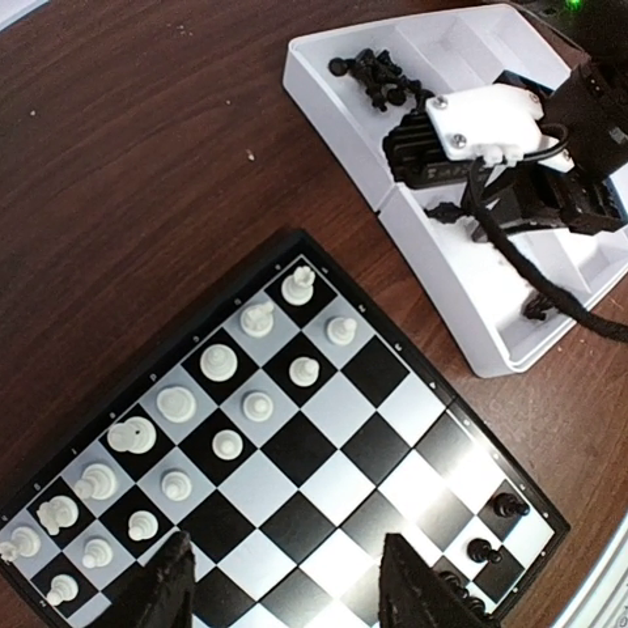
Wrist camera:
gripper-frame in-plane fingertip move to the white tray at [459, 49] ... right: 16.0 cm, then up: 18.6 cm
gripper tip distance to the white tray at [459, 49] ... 42.9 cm
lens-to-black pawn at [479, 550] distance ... 23.1 cm
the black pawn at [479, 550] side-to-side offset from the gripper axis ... right: 11.9 cm
